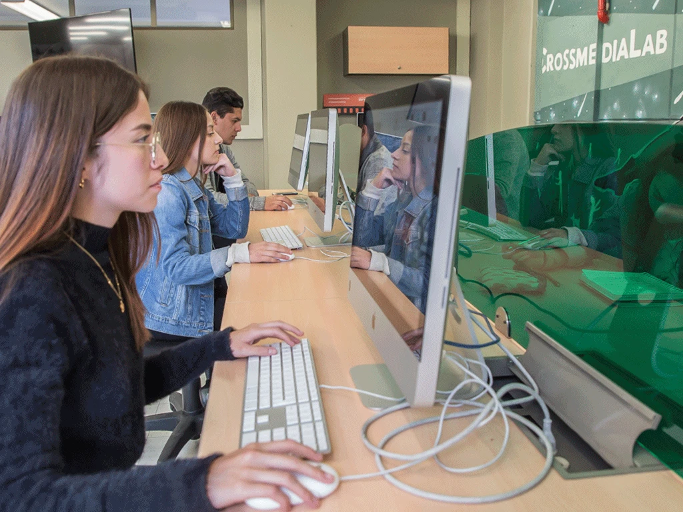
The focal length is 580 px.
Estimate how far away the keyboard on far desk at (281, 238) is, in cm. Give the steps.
Edge pixels: (259, 230), (302, 244)
Actual span ≈ 18.1 cm
Span in pixels = √((302 - 259)² + (244 - 230)²) = 45 px
Depth = focal length × actual span / span in pixels = 580 × 18.1 / 45 = 233.3 cm
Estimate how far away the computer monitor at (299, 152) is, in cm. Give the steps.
Edge pixels: (305, 113), (295, 189)
Actual span ≈ 36.3 cm
Span in pixels = √((305 - 295)² + (189 - 113)²) = 77 px
Depth = focal length × actual span / span in pixels = 580 × 36.3 / 77 = 273.4 cm
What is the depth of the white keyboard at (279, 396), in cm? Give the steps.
Edge pixels: (304, 338), (304, 445)
Actual span ≈ 16.7 cm
Span in pixels = 445 - 338 = 107 px
Depth = focal length × actual span / span in pixels = 580 × 16.7 / 107 = 90.5 cm
